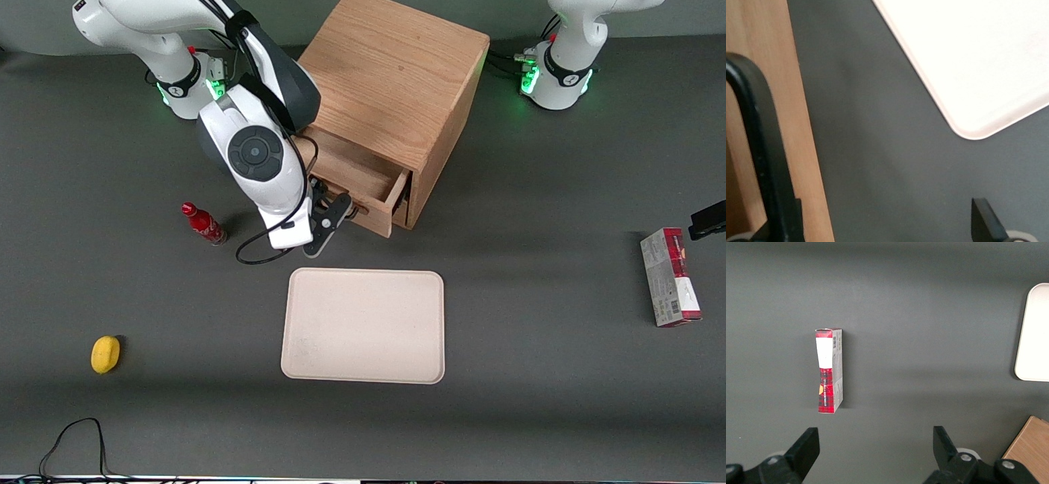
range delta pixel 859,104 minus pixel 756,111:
0.286 m.
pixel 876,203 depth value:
0.429 m.
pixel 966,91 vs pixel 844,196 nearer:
Pixel 966,91.
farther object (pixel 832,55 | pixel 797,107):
Pixel 832,55.
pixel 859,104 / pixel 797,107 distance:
0.184 m.
